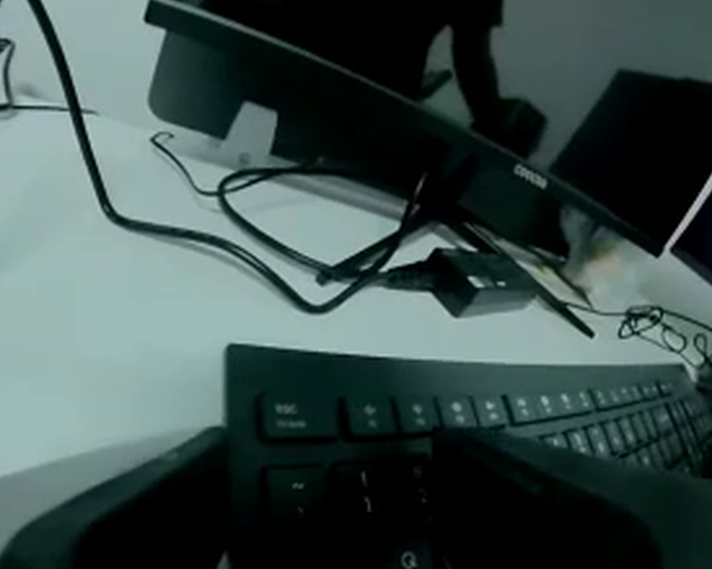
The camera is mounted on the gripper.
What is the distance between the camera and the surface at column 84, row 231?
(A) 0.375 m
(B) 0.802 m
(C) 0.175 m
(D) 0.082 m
C
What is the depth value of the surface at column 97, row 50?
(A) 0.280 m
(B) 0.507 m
A
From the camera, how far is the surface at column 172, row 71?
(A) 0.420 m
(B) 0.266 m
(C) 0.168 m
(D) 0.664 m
B
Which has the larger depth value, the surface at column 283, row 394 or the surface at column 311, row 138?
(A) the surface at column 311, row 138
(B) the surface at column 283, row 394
A
